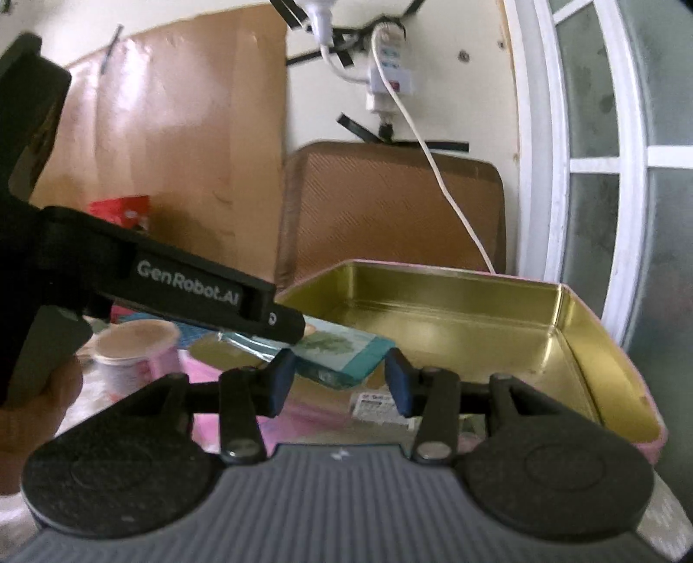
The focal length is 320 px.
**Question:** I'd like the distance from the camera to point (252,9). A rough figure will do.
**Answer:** About 42 cm

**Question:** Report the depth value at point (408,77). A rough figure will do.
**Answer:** About 41 cm

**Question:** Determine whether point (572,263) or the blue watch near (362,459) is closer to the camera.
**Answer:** No blue watch in this image

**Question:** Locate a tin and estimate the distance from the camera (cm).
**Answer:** (563,329), 32 cm

